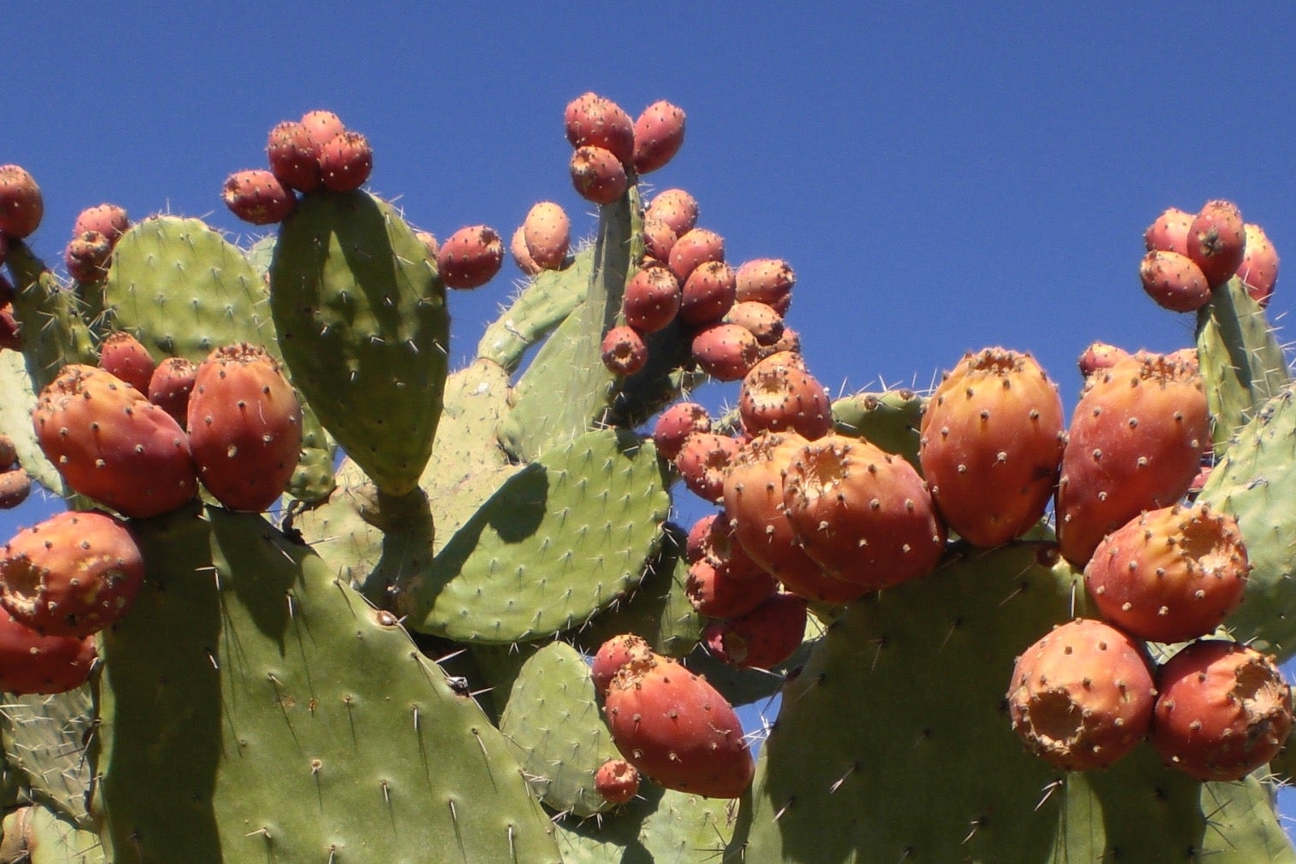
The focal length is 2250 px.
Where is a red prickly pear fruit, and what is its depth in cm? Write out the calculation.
Location: (1129, 450)
Endpoints: (1064, 555), (1180, 369)
Apparent size = sqrt((1180 - 1064)^2 + (555 - 369)^2) = 219 px
True size: about 7.9 cm
Depth = focal length * true size / apparent size = 2250 * 7.9 / 219 = 81.2 cm
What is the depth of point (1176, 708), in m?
0.780
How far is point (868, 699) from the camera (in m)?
0.875
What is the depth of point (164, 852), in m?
0.887
